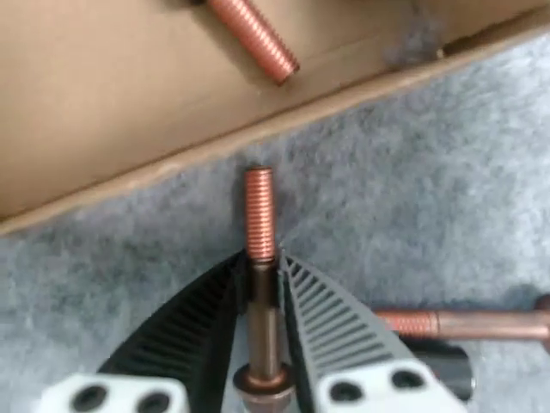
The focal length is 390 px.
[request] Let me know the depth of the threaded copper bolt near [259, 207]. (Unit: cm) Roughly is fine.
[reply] roughly 11 cm
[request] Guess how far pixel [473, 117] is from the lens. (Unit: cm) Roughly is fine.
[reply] roughly 11 cm
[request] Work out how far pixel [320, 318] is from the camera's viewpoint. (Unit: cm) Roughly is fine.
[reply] roughly 10 cm
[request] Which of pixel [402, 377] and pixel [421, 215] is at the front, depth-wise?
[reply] pixel [402, 377]
